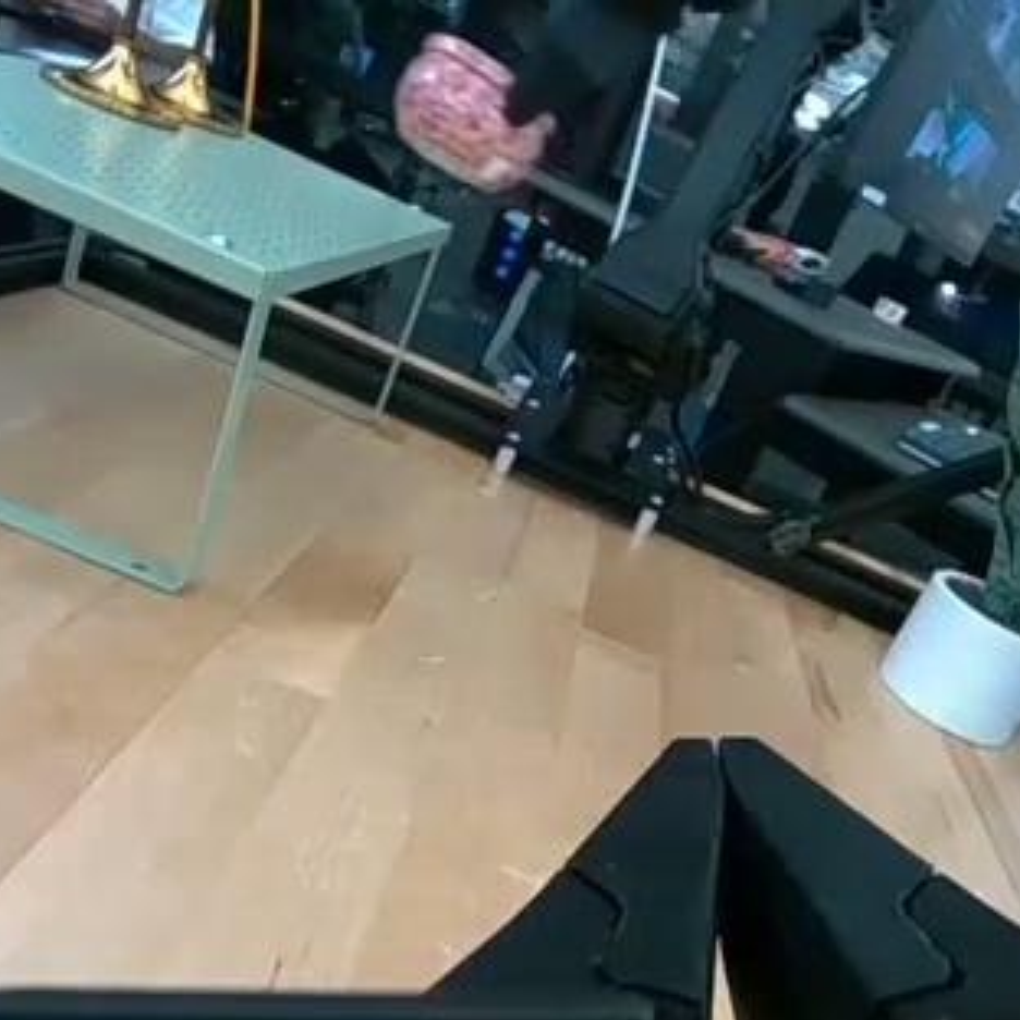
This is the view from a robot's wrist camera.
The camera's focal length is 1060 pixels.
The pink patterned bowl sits 17 inches from the camera.
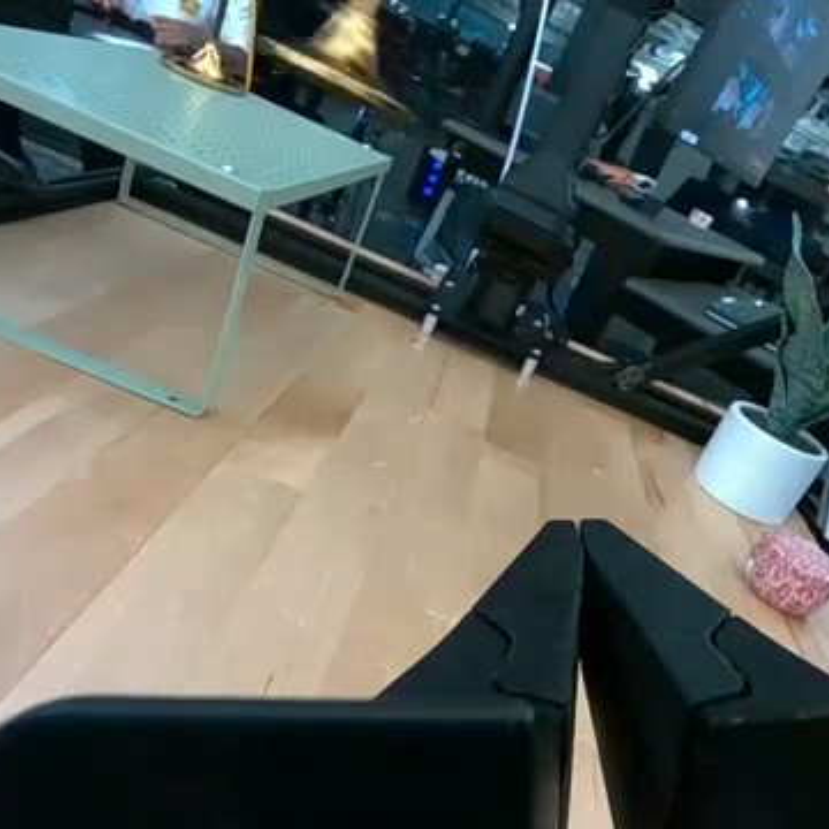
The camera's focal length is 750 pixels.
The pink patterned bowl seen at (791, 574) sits 20 inches from the camera.
